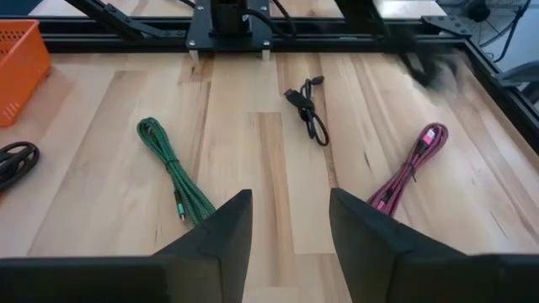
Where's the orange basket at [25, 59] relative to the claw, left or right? The answer is left.
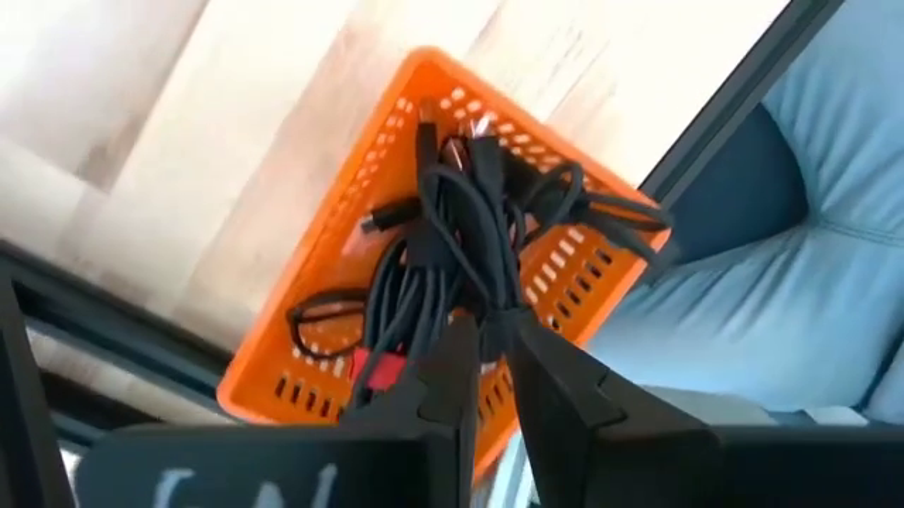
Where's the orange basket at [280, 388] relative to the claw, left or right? The answer is left.
